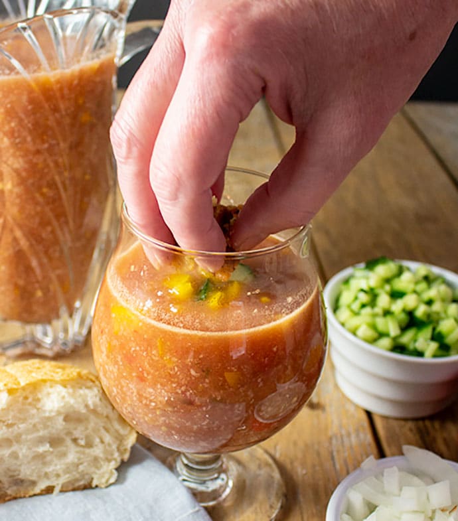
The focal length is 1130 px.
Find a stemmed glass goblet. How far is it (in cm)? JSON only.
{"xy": [212, 354], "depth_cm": 45.1}
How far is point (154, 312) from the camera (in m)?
0.458
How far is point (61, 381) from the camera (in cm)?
51.5
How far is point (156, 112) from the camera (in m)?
0.420
